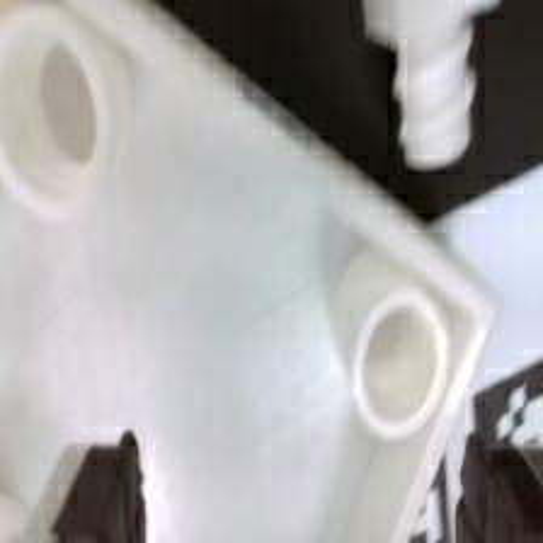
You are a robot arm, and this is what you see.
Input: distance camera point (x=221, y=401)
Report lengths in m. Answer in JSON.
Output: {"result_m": 0.155}
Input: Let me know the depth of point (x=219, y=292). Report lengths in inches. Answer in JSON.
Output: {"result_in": 5.7}
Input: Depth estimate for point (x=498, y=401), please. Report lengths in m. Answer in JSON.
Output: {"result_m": 0.174}
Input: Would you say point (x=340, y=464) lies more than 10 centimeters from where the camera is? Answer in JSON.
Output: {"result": true}
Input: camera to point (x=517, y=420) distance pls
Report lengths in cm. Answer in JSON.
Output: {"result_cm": 17.7}
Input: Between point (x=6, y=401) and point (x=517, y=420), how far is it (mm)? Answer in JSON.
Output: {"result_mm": 217}
